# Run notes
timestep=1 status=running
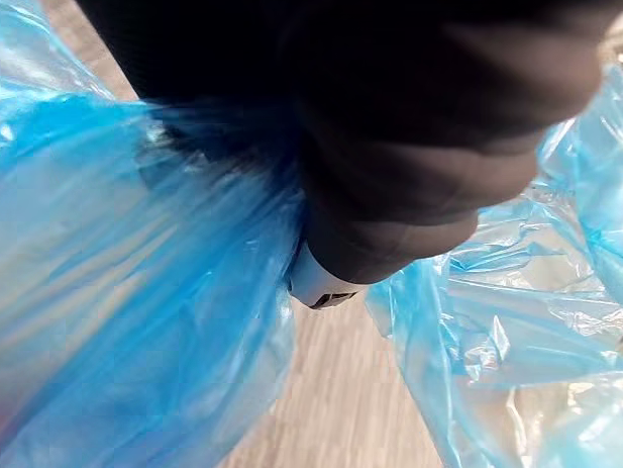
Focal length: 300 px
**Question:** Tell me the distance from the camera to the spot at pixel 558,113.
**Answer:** Approx. 61mm.

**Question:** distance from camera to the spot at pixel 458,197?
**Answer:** Approx. 77mm.

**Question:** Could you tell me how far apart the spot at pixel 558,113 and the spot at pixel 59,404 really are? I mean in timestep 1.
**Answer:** Approx. 218mm.

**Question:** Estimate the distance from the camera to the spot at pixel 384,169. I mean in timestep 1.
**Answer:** Approx. 74mm.

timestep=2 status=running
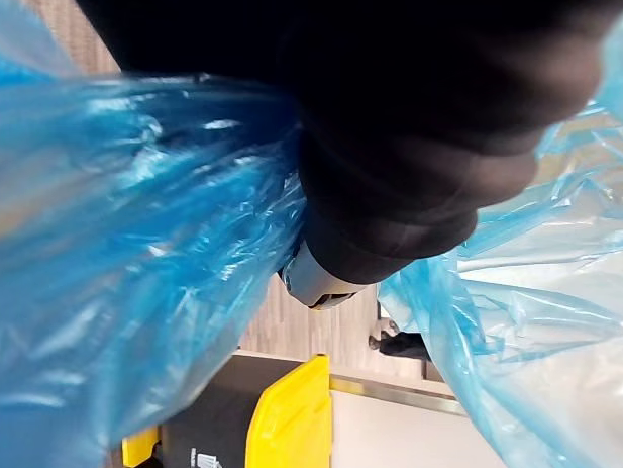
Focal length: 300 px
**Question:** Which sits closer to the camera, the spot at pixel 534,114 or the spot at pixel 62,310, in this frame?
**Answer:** The spot at pixel 534,114.

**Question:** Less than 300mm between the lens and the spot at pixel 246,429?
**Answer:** No.

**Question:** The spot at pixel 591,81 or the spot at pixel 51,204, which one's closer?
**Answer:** The spot at pixel 591,81.

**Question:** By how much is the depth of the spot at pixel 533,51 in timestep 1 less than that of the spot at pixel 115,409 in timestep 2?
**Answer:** 66mm.

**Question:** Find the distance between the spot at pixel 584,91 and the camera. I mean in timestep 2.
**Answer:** Approx. 55mm.

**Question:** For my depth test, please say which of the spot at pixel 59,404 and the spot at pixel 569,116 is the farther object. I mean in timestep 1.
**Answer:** The spot at pixel 59,404.

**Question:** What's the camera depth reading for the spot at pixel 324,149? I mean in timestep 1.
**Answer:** Approx. 83mm.

